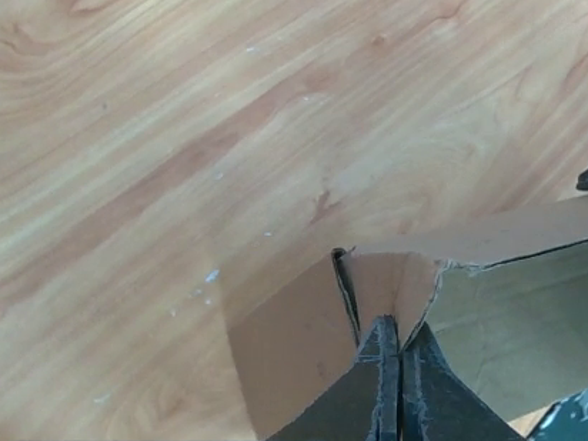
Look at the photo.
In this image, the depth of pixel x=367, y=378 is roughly 10.0 cm.
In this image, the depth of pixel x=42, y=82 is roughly 32.7 cm.
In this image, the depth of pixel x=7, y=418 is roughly 30.2 cm.
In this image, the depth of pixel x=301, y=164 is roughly 36.1 cm.
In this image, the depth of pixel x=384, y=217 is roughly 37.2 cm.
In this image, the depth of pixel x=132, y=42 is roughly 34.2 cm.
